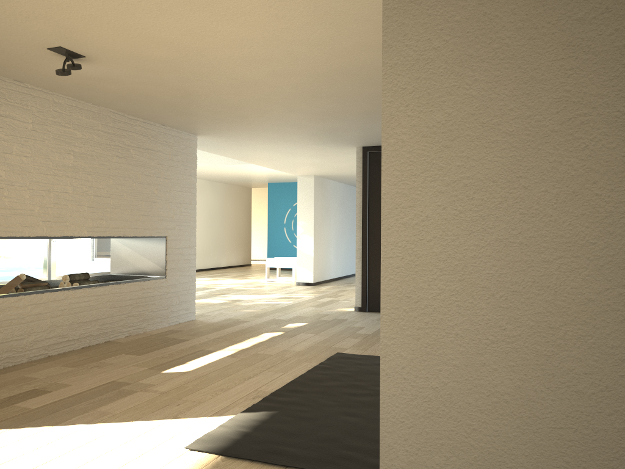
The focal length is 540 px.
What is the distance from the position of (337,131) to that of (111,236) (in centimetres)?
239

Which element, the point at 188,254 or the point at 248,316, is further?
the point at 248,316

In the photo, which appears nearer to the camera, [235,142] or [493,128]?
[493,128]

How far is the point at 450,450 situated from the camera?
1253mm

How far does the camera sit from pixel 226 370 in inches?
143

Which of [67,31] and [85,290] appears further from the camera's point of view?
[85,290]

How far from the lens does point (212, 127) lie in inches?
210

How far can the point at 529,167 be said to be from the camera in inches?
47.2

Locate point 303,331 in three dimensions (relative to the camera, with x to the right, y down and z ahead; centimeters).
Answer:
(-8, 98, 509)

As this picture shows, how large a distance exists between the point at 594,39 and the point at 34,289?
13.6ft

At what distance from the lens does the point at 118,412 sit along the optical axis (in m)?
2.76

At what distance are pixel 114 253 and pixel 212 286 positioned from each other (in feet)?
13.0

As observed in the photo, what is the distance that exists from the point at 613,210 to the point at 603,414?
1.41 feet

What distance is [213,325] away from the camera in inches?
211

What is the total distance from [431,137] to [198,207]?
11945 millimetres

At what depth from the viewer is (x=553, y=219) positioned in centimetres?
118

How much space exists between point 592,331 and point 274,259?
30.6 ft

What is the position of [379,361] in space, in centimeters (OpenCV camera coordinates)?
(47, 95, 384)

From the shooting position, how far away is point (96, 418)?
2.67 meters

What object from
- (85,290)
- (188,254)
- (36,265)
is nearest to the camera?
(85,290)

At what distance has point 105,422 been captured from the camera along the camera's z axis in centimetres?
261

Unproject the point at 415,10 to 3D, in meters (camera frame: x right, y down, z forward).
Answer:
(0.25, -0.52, 1.30)

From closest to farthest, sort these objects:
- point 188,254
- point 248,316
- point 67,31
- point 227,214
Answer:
point 67,31
point 188,254
point 248,316
point 227,214
